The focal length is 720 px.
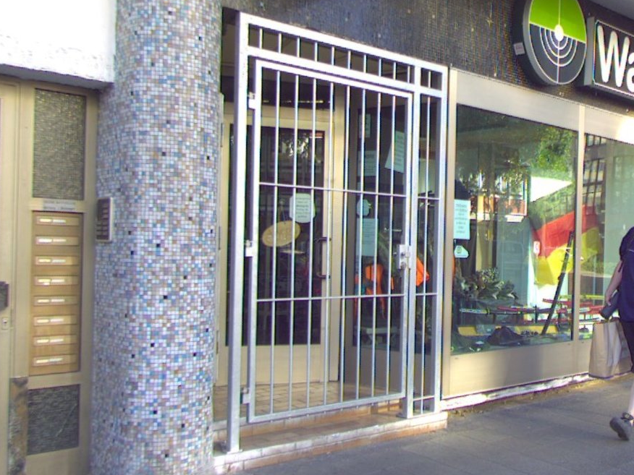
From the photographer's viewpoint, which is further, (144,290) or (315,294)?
(315,294)

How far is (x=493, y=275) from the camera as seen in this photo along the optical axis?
7.68 metres

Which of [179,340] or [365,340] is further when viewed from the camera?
[365,340]

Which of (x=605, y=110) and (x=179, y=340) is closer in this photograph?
(x=179, y=340)

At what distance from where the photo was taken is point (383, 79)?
5033mm

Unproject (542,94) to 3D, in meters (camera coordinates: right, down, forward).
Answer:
(1.98, -1.21, 6.11)

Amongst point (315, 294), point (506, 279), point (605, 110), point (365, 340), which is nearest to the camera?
point (315, 294)

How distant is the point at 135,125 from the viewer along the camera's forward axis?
4050 millimetres

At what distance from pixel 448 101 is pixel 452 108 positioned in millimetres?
61

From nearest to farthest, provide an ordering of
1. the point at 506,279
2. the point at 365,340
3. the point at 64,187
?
1. the point at 64,187
2. the point at 365,340
3. the point at 506,279

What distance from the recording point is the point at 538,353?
6114 mm

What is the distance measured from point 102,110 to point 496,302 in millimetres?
4174

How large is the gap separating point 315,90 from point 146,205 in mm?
1439

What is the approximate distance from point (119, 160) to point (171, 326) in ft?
3.07

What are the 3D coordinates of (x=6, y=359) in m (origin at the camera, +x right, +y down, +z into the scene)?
(-1.67, 0.64, 4.18)

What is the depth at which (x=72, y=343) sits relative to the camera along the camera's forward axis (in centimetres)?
441

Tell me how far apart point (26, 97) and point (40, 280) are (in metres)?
0.98

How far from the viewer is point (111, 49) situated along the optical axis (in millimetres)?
4261

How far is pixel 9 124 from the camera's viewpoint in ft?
13.8

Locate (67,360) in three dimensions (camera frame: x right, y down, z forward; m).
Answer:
(-1.42, 0.69, 4.38)

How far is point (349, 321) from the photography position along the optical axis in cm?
595

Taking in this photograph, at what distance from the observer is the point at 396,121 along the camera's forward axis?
17.0 ft

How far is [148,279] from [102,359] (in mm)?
718
